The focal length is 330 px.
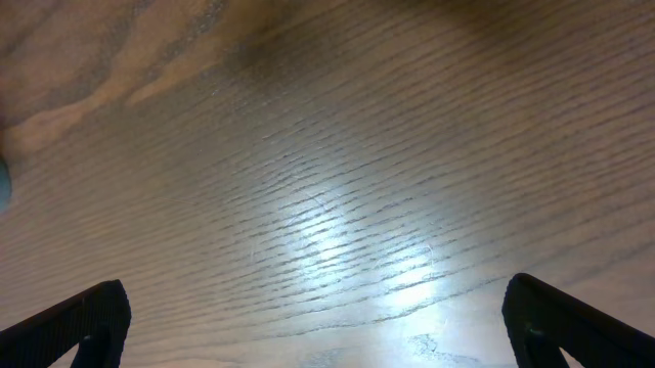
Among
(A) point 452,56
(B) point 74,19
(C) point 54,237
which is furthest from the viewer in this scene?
(C) point 54,237

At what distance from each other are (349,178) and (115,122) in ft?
0.423

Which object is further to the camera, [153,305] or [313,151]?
[153,305]

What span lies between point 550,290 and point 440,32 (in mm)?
106

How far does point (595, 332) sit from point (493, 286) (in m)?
0.125

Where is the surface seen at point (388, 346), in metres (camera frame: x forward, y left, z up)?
(0.203, -0.039, -0.100)

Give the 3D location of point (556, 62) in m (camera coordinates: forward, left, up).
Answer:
(0.133, -0.094, 0.048)

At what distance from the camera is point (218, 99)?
16.3cm

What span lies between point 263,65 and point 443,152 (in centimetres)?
9.2

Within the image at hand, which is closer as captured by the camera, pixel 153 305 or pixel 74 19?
pixel 74 19

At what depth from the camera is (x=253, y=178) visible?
17.5 cm

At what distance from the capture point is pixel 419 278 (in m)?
0.181

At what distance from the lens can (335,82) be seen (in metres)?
0.150

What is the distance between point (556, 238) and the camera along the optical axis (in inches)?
6.28

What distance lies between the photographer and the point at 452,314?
0.186m

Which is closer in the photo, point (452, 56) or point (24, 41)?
point (452, 56)

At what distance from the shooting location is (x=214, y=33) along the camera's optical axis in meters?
0.151

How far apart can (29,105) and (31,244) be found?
101 mm

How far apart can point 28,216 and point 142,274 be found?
3.27 inches

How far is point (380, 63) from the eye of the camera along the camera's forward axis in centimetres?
14.4

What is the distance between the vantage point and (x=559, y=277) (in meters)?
0.167

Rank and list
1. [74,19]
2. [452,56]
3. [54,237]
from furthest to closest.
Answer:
[54,237]
[74,19]
[452,56]

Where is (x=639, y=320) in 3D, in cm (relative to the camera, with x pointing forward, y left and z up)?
(16.8, -16.0, -7.0)
